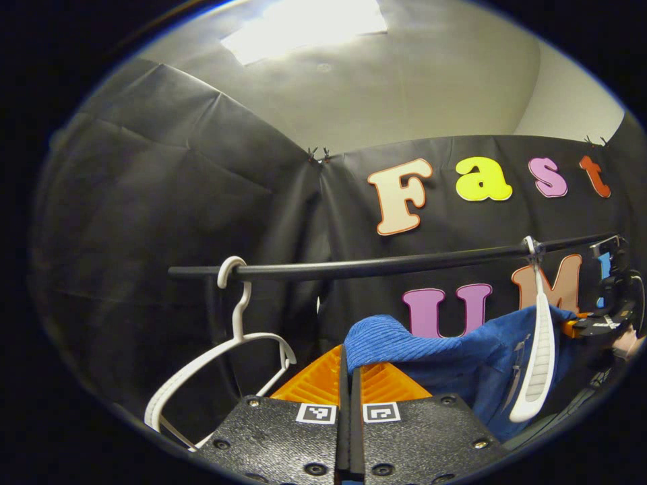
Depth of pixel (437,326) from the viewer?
589 millimetres

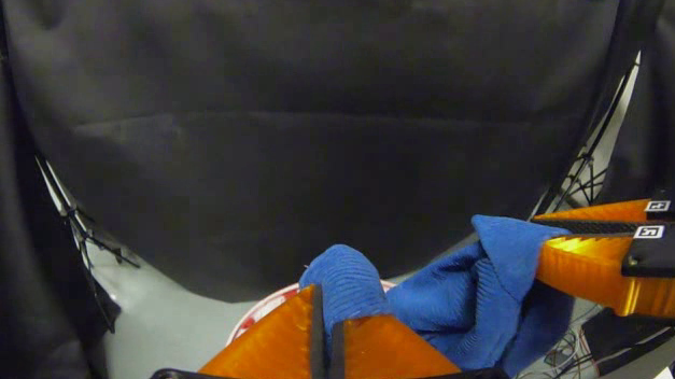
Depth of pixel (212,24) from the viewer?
452 millimetres

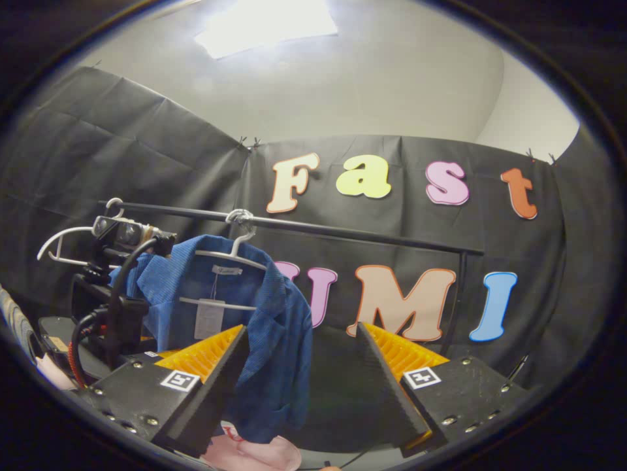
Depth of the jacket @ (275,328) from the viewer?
369 millimetres

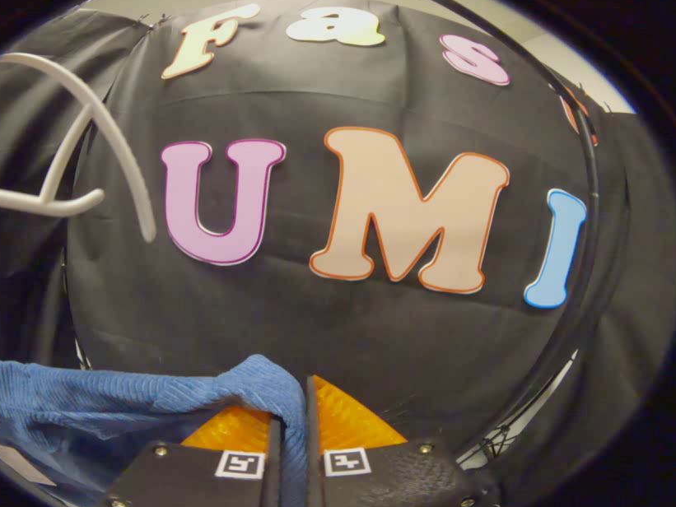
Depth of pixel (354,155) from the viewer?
419 millimetres

